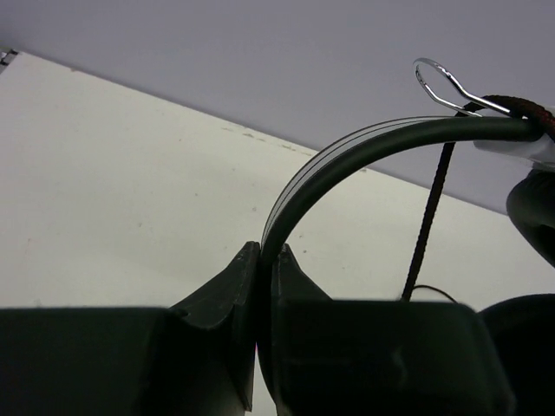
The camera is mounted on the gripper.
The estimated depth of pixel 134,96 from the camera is 60.1 centimetres.
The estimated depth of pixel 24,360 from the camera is 3.2 centimetres.
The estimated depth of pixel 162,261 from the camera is 49.6 centimetres.
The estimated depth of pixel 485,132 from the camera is 11.1 centimetres.
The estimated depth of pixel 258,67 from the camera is 51.8 centimetres.
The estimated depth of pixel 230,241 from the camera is 53.4 centimetres.
